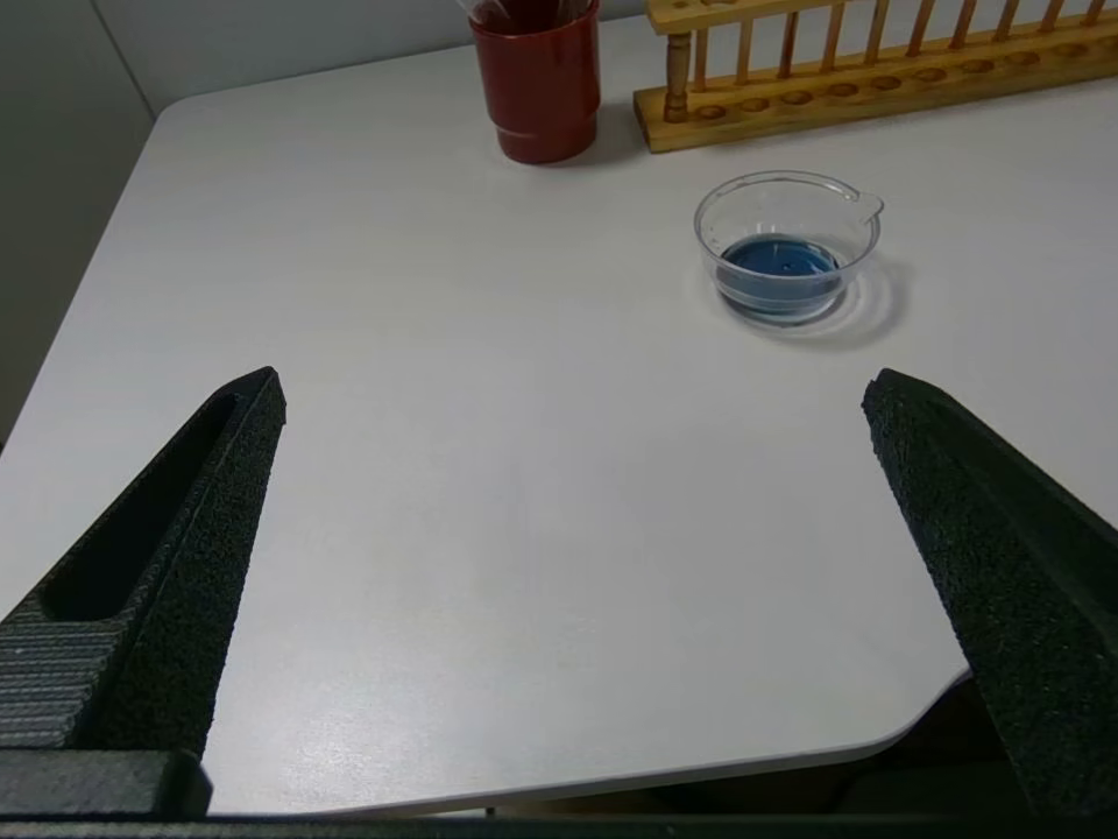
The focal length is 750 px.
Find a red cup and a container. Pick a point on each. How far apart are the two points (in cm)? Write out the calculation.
Red cup: at (539, 83), depth ~ 46.6 cm
Container: at (786, 247), depth ~ 40.9 cm
Gap in the image plane ~ 17.6 cm
Depth gap = 46.6 - 40.9 = 5.7 cm
Total distance = sqrt(gap in the image plane**2 + depth gap**2) = sqrt(17.6**2 + 5.7**2) = 18.5 cm
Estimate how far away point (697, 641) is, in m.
0.28
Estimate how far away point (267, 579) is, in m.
0.33
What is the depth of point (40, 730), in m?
0.07
